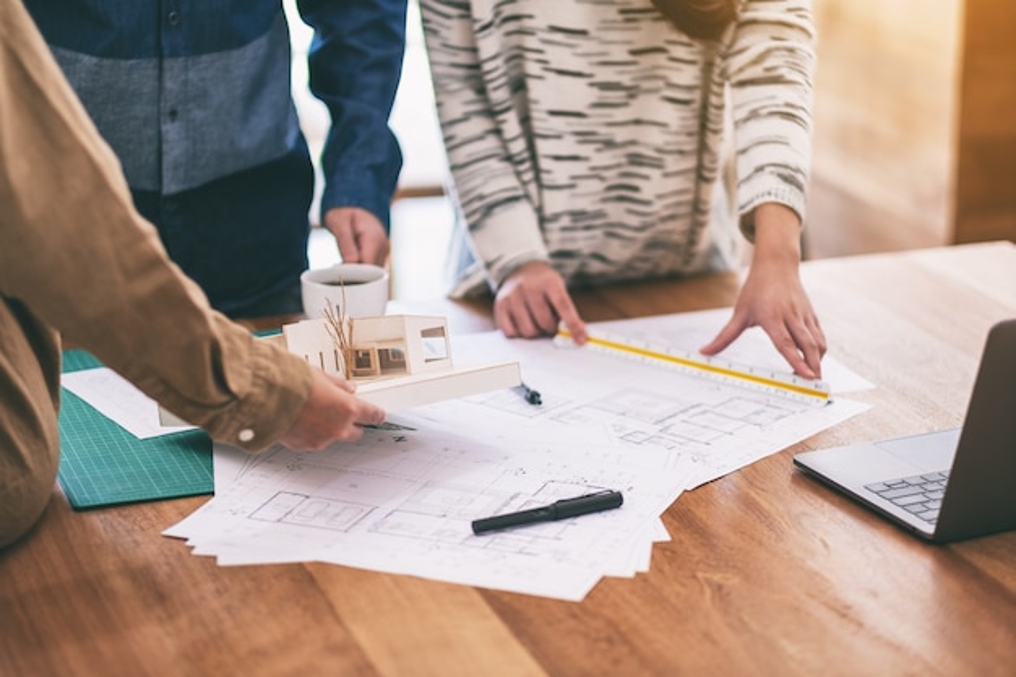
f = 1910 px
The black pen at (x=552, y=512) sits one hundred fifty-nine centimetres from the camera.
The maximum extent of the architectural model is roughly twenty-three centimetres.
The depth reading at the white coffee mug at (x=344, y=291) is one hundred eighty-eight centimetres.
